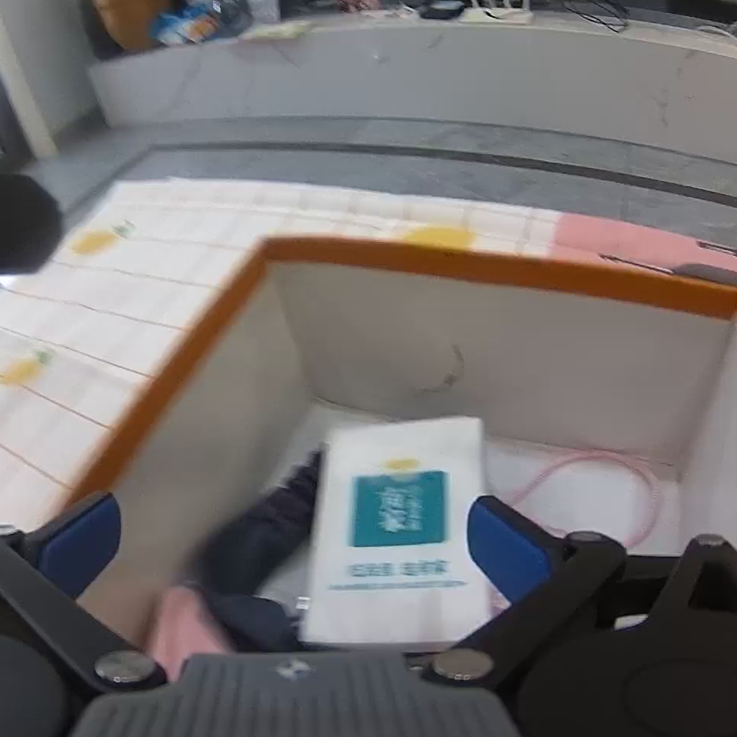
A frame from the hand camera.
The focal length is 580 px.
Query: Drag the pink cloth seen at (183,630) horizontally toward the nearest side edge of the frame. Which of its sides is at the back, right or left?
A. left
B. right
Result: B.
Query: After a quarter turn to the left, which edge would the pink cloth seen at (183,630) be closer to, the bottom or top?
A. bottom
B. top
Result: A.
